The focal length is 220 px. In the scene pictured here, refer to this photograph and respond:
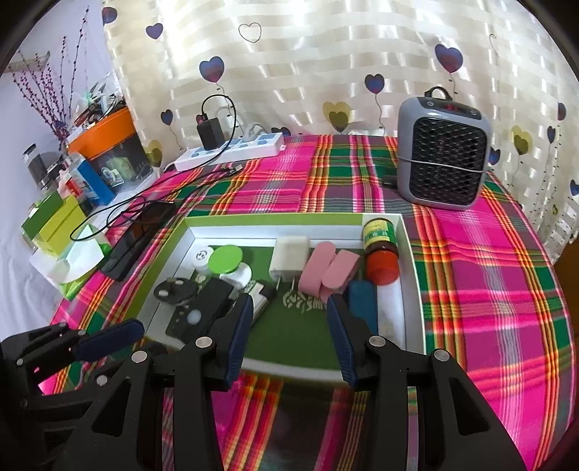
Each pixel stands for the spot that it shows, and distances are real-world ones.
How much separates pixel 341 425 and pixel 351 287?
106 mm

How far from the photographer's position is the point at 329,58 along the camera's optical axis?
1.046 ft

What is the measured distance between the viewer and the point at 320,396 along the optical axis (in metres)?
0.127

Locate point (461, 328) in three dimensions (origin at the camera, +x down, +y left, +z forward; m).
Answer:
(0.071, -0.143, 0.131)

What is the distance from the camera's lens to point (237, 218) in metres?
0.228

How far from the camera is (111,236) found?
0.324m

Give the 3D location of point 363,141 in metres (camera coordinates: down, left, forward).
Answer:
(-0.208, -0.154, 0.405)

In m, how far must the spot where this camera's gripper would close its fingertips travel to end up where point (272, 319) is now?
0.055

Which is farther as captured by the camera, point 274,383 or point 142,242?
point 142,242

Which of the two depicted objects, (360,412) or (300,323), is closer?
(360,412)

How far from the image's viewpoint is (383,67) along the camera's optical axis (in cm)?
30.2

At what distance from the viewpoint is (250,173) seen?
1.173ft

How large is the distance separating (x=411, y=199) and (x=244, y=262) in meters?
0.206

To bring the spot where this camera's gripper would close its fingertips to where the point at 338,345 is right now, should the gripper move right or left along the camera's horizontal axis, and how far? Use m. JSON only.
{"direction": "right", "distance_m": 0.021}

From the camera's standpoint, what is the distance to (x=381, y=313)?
16.0 centimetres

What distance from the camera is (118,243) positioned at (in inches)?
11.37

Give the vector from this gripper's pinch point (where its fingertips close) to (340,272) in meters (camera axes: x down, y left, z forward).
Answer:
(-0.014, -0.040, 0.040)

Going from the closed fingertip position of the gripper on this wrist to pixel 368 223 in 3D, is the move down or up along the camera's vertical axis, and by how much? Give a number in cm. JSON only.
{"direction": "up", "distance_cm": 5.5}

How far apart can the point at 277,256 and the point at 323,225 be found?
55 millimetres

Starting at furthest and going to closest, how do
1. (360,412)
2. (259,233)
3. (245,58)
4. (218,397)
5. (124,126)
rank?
(124,126) → (245,58) → (259,233) → (218,397) → (360,412)

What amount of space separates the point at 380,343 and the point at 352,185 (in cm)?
25.1

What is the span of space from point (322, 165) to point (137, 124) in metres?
0.444

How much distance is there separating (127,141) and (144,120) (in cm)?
6.6

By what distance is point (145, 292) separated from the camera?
0.602 feet

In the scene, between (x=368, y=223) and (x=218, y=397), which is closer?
(x=218, y=397)

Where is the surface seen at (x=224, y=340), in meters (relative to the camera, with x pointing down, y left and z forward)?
(0.038, 0.025, 0.079)

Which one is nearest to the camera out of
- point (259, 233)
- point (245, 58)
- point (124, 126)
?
point (259, 233)
